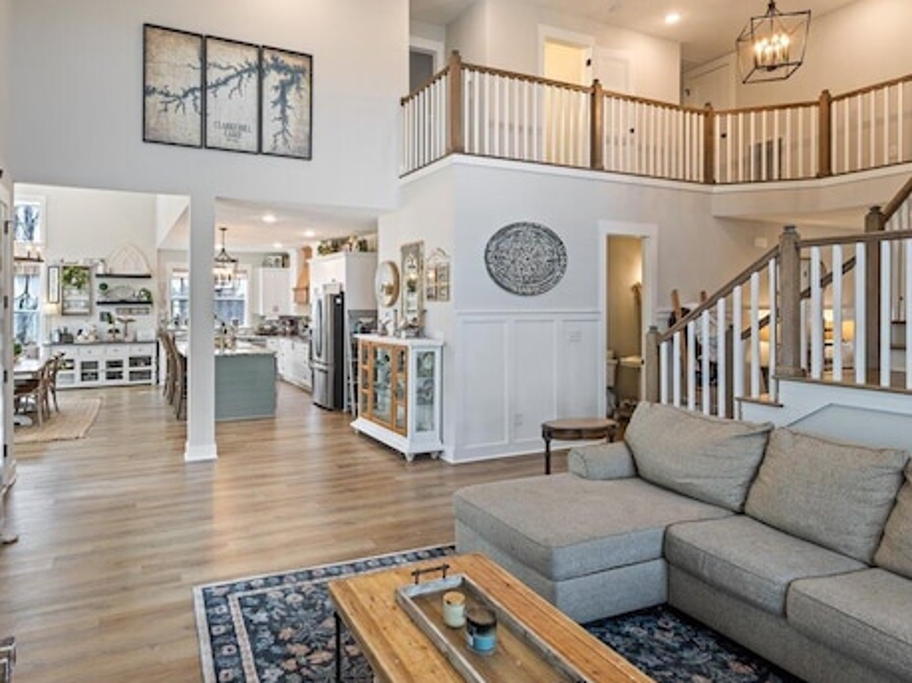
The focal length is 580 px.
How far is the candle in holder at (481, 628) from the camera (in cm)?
172.0
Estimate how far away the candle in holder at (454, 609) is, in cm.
184.6
